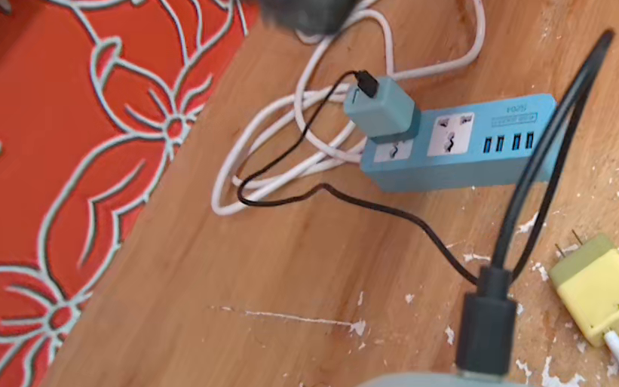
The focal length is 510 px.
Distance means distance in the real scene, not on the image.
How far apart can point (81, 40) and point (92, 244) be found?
8.22 inches

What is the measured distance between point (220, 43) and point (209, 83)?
5.3 cm

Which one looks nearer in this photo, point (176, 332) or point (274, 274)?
point (274, 274)

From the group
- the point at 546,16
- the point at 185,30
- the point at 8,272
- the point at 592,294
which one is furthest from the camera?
the point at 185,30

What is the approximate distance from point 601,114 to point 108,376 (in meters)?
0.488

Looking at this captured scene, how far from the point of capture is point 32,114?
62.9cm

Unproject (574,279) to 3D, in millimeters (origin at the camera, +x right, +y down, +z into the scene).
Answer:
(145, 45, 252)

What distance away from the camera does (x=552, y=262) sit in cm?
29.3

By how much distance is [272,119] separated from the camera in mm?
577

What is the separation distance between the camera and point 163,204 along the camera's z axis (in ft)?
2.090

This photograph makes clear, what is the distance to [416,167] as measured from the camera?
1.216 ft

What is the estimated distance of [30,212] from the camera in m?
0.632

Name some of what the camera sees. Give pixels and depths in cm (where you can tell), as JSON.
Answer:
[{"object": "blue power strip", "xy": [460, 144], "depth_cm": 35.0}, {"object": "teal adapter", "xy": [381, 109], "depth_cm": 36.0}, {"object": "black plug", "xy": [488, 329]}]

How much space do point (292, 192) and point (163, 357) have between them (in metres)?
0.176

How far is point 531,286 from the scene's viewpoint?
0.970ft

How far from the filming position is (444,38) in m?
0.462

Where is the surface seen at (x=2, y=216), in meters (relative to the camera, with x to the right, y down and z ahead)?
(-0.287, 0.023, 0.620)
